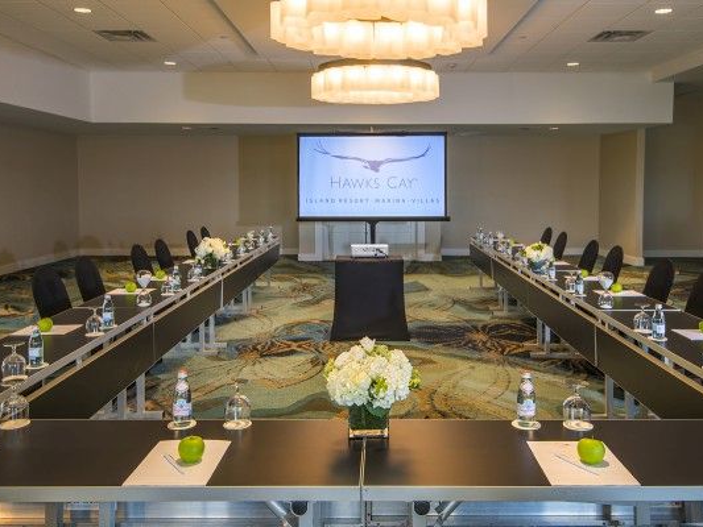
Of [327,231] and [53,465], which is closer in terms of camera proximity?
[53,465]

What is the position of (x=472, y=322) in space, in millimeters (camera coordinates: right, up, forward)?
(1349, -653, 8532)

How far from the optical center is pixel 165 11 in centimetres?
775

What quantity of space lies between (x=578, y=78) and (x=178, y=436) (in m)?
11.0

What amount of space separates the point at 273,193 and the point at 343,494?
14.1m

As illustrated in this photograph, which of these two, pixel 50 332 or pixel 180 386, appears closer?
pixel 180 386

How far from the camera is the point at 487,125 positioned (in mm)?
12743

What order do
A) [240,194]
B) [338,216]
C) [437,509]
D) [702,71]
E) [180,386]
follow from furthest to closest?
1. [240,194]
2. [338,216]
3. [702,71]
4. [180,386]
5. [437,509]

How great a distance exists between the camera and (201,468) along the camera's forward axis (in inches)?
88.8

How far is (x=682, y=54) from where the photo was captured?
34.2ft

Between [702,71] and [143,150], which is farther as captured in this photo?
[143,150]

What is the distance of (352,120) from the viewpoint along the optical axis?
40.6ft

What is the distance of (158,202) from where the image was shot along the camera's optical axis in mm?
16169

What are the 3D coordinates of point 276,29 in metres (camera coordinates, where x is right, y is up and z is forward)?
(-0.46, 1.43, 4.72)

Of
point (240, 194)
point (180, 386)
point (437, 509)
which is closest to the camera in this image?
point (437, 509)

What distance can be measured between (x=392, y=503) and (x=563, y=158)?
575 inches

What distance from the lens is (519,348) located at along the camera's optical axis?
7.18m

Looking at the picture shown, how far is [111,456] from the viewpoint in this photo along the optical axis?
2.35 m

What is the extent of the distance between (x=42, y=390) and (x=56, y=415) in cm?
16

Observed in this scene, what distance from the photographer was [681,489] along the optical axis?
2057 millimetres

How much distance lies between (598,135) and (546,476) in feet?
47.6

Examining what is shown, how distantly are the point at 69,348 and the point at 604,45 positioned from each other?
7975 mm

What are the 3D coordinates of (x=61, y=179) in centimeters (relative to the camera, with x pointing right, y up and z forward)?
(-572, 165, 1527)
